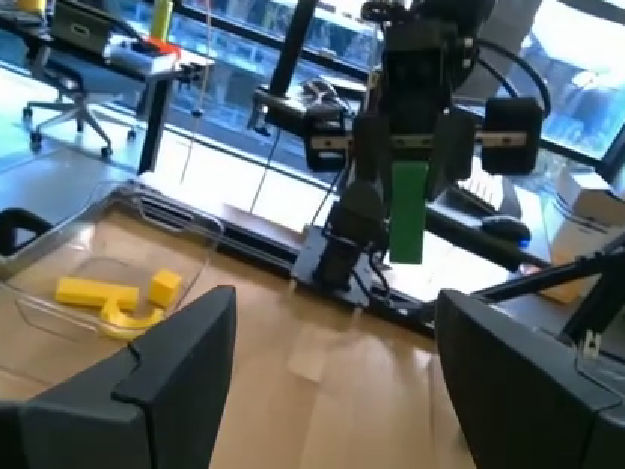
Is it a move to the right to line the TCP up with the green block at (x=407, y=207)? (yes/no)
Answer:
Yes
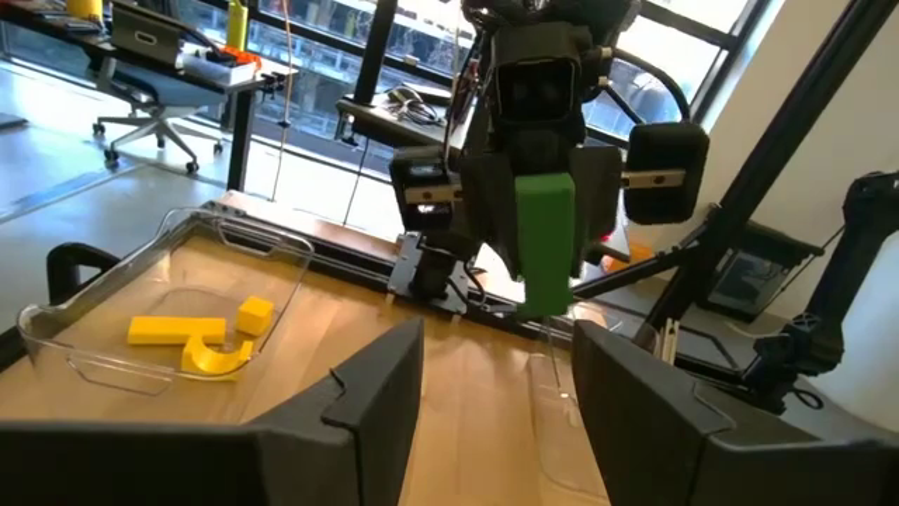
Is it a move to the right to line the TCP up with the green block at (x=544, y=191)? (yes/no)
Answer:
Yes
